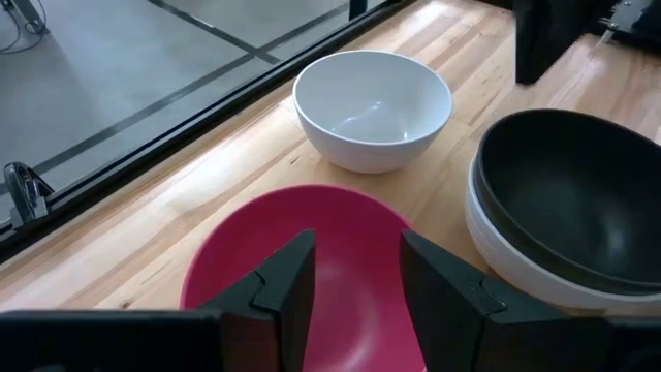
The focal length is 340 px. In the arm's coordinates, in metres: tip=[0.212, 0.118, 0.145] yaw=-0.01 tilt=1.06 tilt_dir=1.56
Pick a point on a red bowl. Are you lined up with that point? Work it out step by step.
Red bowl: pixel (362, 336)
Where the gripper would land if it went straight down: (346, 370)
Gap right in the image ~ 0.012 m
Gap up in the image ~ 0.020 m
Image right, in the arm's axes = (cos(yaw), sin(yaw)) = (cos(-0.01), sin(-0.01)) = (1.000, -0.010)
Image up, in the arm's axes = (-sin(yaw), cos(yaw)) = (0.010, 1.000)
Move = gap right * image right + gap up * image up = 0.012 * (1.000, -0.010) + 0.020 * (0.010, 1.000) = (0.012, 0.020) m
New position = tip + move = (0.212, 0.118) + (0.012, 0.020) = (0.224, 0.138) m
Length of the move = sqrt(0.012**2 + 0.020**2) = 0.023 m
Lined up (within 0.02 m)? 0.023 >= 0.02, so no
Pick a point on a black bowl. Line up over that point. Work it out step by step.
Black bowl: pixel (568, 175)
Where the gripper would land if it went straight down: (346, 370)
Gap right in the image ~ 0.191 m
Gap up in the image ~ 0.137 m
Image right, in the arm's axes = (cos(yaw), sin(yaw)) = (cos(-0.01), sin(-0.01)) = (1.000, -0.010)
Image up, in the arm's axes = (-sin(yaw), cos(yaw)) = (0.010, 1.000)
Move = gap right * image right + gap up * image up = 0.191 * (1.000, -0.010) + 0.137 * (0.010, 1.000) = (0.192, 0.135) m
New position = tip + move = (0.212, 0.118) + (0.192, 0.135) = (0.404, 0.253) m
Length of the move = sqrt(0.192**2 + 0.135**2) = 0.235 m
Lined up before moving (within 0.02 m)? 0.235 >= 0.02, so no
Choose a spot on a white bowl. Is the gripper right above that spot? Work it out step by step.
White bowl: pixel (373, 98)
Where the gripper would land if it went straight down: (346, 370)
Gap right in the image ~ 0.037 m
Gap up in the image ~ 0.276 m
Image right, in the arm's axes = (cos(yaw), sin(yaw)) = (cos(-0.01), sin(-0.01)) = (1.000, -0.010)
Image up, in the arm's axes = (-sin(yaw), cos(yaw)) = (0.010, 1.000)
Move = gap right * image right + gap up * image up = 0.037 * (1.000, -0.010) + 0.276 * (0.010, 1.000) = (0.040, 0.276) m
New position = tip + move = (0.212, 0.118) + (0.040, 0.276) = (0.252, 0.394) m
Length of the move = sqrt(0.040**2 + 0.276**2) = 0.279 m
Lined up (within 0.02 m)? 0.279 >= 0.02, so no
